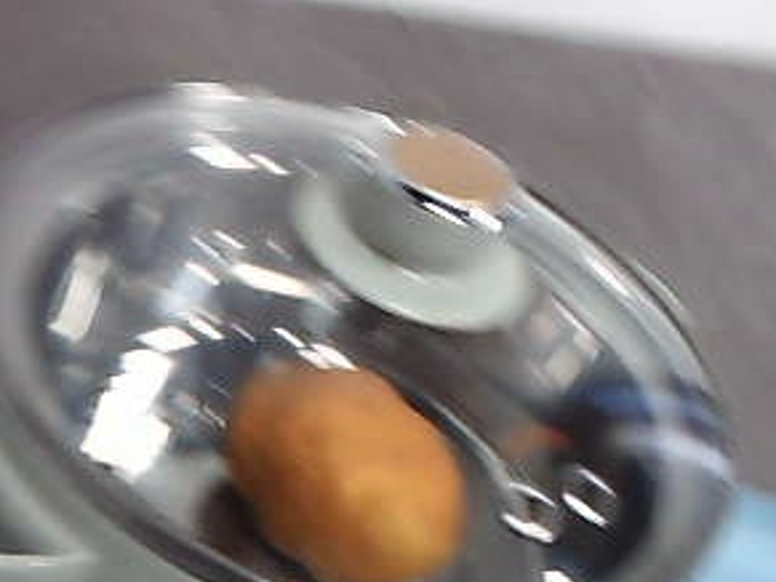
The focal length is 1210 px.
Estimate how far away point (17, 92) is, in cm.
64.0
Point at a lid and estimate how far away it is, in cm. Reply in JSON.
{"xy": [188, 238], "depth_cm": 41.3}
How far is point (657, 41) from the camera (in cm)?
102.8
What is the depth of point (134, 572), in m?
0.283
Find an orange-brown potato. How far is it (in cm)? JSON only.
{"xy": [348, 479], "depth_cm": 36.2}
